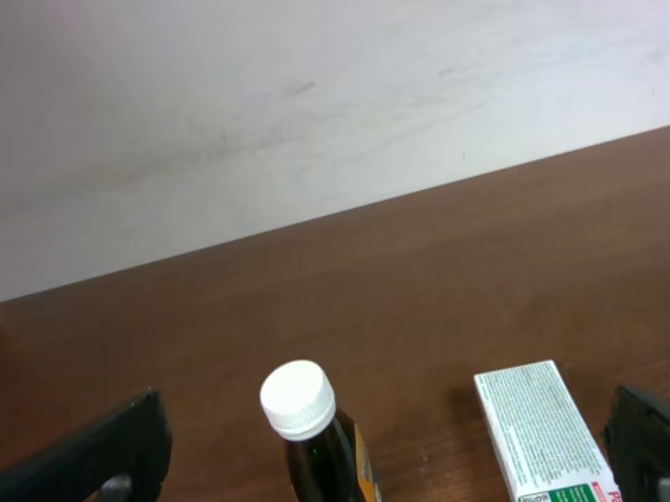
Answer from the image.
Relative to the gripper, the bottle @ x=330, y=467 is on the left.
Best lateral move for the gripper to line up with the white cap @ x=296, y=389: left.
The white cap @ x=296, y=389 is the target; the vertical direction the bottle @ x=330, y=467 needs to travel in the image is up.
